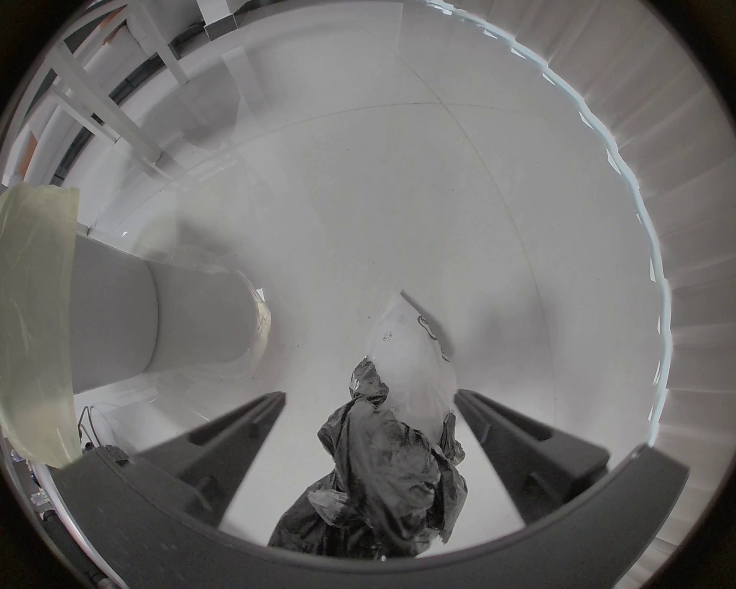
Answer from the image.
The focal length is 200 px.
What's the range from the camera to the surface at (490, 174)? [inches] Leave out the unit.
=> 8.7
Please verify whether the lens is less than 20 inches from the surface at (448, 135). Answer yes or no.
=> yes
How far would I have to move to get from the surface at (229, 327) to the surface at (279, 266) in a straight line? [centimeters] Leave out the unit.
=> 9.0
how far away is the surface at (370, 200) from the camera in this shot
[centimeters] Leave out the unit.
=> 20.9
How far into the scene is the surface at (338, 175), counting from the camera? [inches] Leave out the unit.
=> 8.3
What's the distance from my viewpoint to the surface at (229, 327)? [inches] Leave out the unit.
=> 7.5
